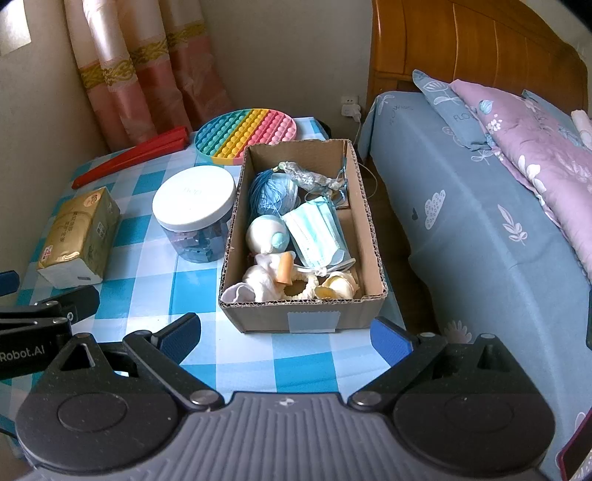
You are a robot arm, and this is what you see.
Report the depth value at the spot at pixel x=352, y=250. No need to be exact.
Around 31 cm
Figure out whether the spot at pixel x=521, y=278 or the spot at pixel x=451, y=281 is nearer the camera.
The spot at pixel x=521, y=278
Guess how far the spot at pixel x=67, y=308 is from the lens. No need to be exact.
Around 11 cm
